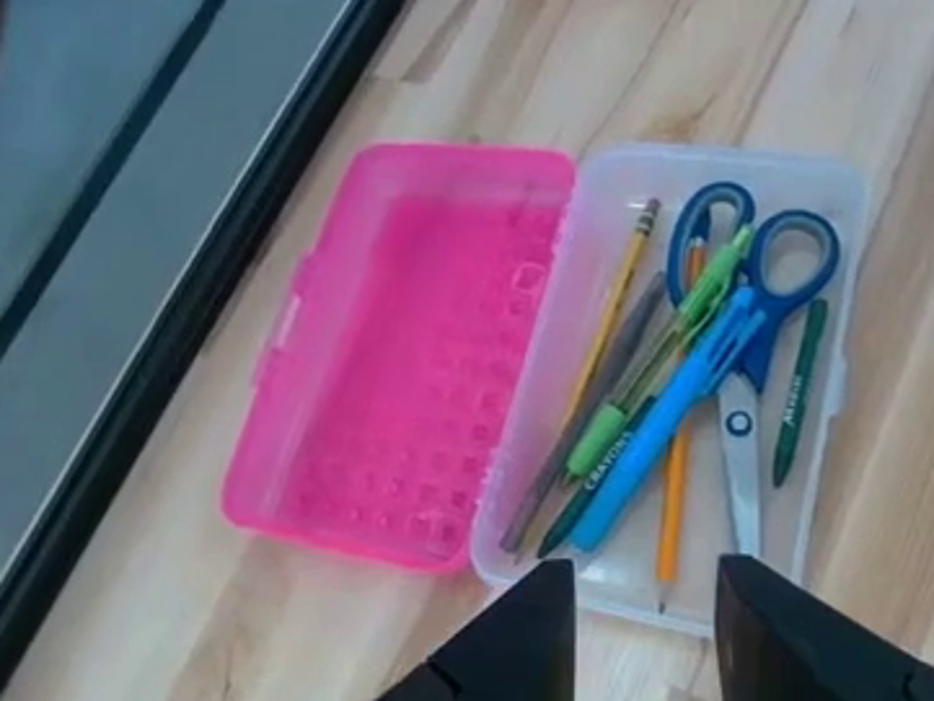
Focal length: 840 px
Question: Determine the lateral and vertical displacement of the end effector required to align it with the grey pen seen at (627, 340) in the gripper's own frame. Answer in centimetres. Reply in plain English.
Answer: The alignment correction needed for the grey pen seen at (627, 340) in gripper coordinates is 1.4 centimetres right and 2.7 centimetres down.

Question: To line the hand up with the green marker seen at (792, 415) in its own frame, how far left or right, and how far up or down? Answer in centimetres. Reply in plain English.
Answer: The alignment correction needed for the green marker seen at (792, 415) in the tool frame is 8.3 centimetres right and 5.2 centimetres down.

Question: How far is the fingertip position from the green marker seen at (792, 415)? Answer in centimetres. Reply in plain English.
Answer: Measured at the fingertips, my distance to the green marker seen at (792, 415) is 26.4 centimetres.

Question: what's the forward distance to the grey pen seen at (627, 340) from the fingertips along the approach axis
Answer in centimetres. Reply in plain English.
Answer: Along the tool axis, the grey pen seen at (627, 340) sits beyond the tool tip by 28.2 centimetres.

